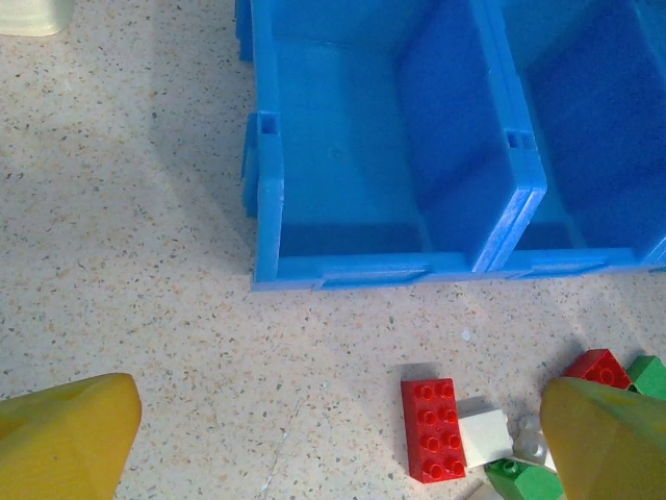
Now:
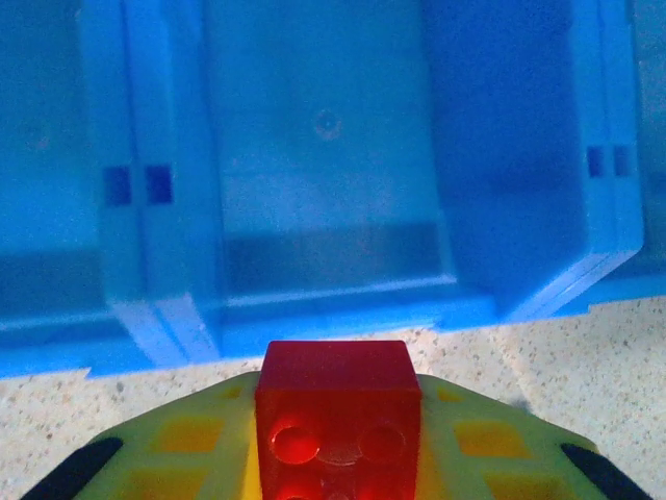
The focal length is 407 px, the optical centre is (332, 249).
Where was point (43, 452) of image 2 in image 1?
[344, 366]
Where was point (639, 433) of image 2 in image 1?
out of view
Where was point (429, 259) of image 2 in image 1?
[566, 246]
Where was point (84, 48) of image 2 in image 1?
[491, 85]
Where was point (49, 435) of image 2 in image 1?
[348, 354]
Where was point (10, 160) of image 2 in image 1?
[324, 169]
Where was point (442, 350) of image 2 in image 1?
[583, 309]
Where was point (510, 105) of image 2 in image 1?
[626, 140]
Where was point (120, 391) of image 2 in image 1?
[391, 324]
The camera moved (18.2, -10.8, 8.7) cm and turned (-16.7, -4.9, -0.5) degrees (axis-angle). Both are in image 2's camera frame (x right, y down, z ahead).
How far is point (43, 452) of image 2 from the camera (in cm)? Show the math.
Same point in image 1: (344, 366)
Lens distortion: small
Corrected for the turn = (344, 366) rotated by (16.7, 4.9, 0.5) degrees = (378, 245)
Disparity in x = 378 - 43 = 335 px
Pixels from centre = 378 - 332 = 46 px
Depth = (focal length * move right - pixels from centre * move ahead) / disparity = (407 * 18.2 - 46 * 8.7) / 335 = (7407.4 - 400.2) / 335 = 7007.2 / 335 = 20.9 cm
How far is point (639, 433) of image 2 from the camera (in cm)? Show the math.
Same point in image 1: out of view, so can't triangulate
Depth ≈ 27.3 cm
